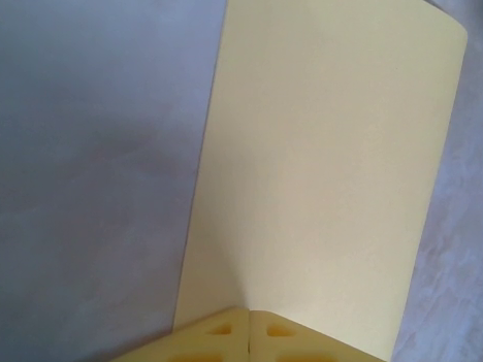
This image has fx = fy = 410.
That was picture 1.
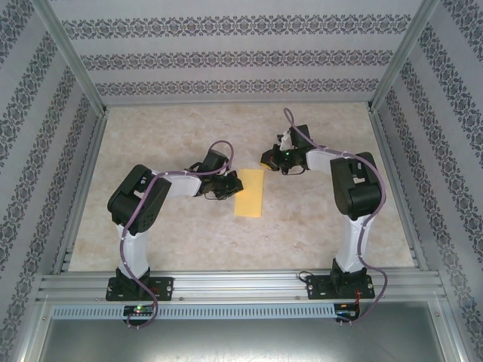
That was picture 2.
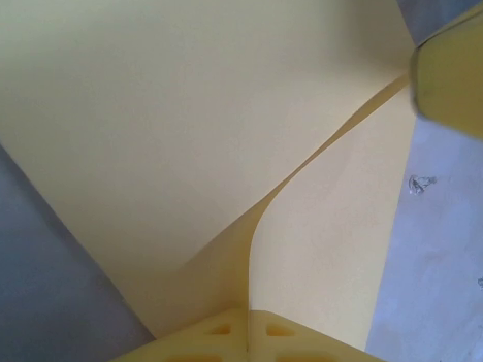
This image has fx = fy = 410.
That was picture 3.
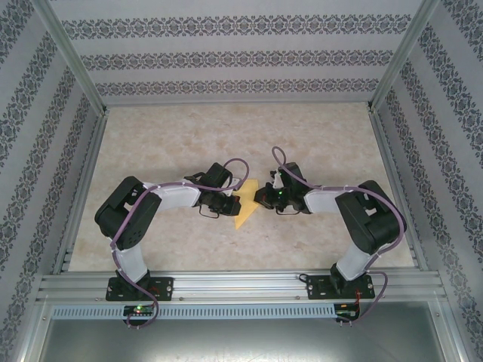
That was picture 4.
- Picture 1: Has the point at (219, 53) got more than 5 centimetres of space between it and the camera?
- yes
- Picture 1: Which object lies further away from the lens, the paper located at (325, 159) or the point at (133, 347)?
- Of the two, the paper located at (325, 159) and the point at (133, 347), the farther is the paper located at (325, 159).
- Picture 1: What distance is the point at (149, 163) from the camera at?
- Seen from the camera, the point at (149, 163) lies at a depth of 6.9 centimetres.
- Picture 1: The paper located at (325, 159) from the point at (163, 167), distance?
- The point at (163, 167) lies at a distance from the paper located at (325, 159) of about 4.6 centimetres.
